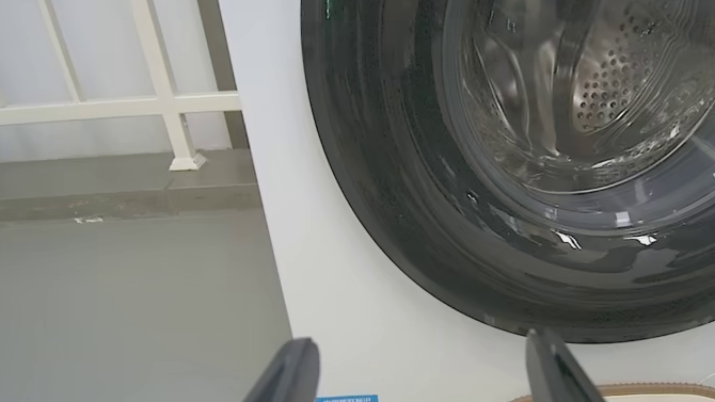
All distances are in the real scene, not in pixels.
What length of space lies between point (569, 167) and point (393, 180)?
17.2 cm

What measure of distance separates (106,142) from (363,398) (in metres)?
1.08

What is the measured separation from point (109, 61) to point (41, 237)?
1.310ft

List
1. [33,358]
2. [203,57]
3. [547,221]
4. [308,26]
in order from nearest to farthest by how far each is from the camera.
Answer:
[308,26]
[547,221]
[33,358]
[203,57]

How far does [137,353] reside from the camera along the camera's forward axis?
2.701 ft

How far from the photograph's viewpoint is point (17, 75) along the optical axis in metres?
1.24

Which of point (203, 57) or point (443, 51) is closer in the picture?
point (443, 51)

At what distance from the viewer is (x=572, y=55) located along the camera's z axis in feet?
1.37

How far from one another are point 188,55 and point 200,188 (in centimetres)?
28.0

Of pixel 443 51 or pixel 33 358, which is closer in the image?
pixel 443 51

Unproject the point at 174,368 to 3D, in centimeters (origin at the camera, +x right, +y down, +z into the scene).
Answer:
(-26.1, 24.2, 78.2)

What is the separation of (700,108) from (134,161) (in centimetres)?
122.6

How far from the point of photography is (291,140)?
40.7cm

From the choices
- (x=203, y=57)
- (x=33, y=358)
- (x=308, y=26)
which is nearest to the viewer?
(x=308, y=26)

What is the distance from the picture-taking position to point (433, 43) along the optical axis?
1.255 feet

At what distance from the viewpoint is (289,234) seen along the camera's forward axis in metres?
0.44

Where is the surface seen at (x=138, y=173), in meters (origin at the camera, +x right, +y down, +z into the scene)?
(-0.489, -0.058, 1.285)

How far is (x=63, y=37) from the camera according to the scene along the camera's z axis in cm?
120.4

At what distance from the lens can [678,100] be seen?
426mm

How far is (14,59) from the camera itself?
1.22 metres

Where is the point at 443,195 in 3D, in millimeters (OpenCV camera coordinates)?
(66, -4, 405)

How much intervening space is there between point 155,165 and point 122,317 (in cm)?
48.8

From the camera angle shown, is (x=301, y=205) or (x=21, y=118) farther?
(x=21, y=118)
